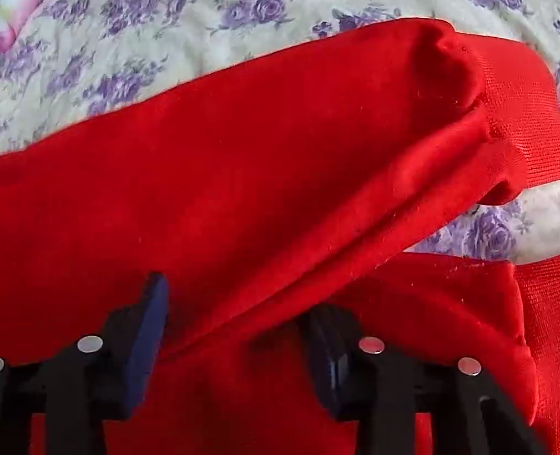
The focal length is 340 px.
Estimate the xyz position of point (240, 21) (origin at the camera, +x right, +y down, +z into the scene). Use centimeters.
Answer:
(-2.1, -12.2, 17.6)

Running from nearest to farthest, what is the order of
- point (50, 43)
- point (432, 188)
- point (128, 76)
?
1. point (432, 188)
2. point (128, 76)
3. point (50, 43)

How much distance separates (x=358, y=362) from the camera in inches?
3.06

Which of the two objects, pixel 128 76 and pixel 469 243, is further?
pixel 128 76

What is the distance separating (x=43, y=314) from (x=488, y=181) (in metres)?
0.19

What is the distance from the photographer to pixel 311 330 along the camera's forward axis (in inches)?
3.75

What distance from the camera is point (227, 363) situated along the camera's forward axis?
108 millimetres

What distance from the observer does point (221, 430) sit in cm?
10.0

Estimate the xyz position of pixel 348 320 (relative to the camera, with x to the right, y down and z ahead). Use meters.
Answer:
(0.020, 0.026, 0.093)

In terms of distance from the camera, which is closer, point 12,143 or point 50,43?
point 12,143

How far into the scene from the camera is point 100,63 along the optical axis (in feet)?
0.67

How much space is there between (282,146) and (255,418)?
3.74 inches

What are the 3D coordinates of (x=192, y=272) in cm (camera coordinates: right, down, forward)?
(-3.2, 1.7, 12.2)

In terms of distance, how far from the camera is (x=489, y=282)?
0.10 m

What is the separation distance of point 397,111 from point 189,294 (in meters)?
0.10

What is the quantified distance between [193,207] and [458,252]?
10.0 centimetres

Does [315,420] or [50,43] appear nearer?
[315,420]

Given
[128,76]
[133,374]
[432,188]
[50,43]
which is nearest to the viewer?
[133,374]

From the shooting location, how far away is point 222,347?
0.11 meters

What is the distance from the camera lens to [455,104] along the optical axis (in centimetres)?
10.1

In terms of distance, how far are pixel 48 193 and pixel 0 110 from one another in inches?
6.46

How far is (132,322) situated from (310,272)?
0.05 meters

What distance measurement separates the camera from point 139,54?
0.19 m
